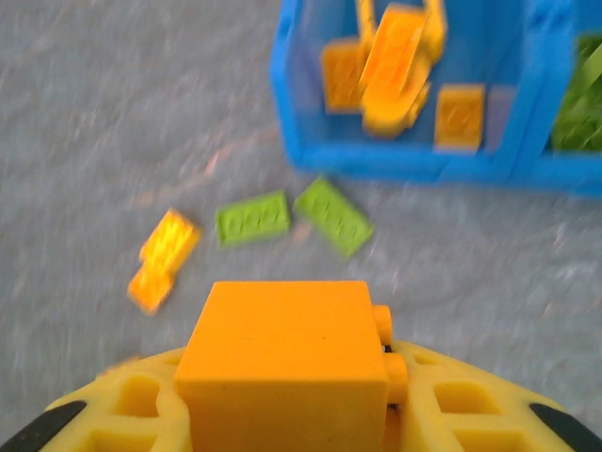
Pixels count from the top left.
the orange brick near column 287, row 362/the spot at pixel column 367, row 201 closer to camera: The orange brick near column 287, row 362
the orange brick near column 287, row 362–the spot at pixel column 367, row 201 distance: 0.252 metres
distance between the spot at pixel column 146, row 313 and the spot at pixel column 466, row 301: 0.274 metres
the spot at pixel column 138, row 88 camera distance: 0.396 metres
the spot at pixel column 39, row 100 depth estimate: 0.429 metres
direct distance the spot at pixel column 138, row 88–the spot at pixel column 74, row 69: 0.100 metres
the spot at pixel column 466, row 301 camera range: 0.274 metres
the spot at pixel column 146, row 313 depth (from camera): 0.336 metres
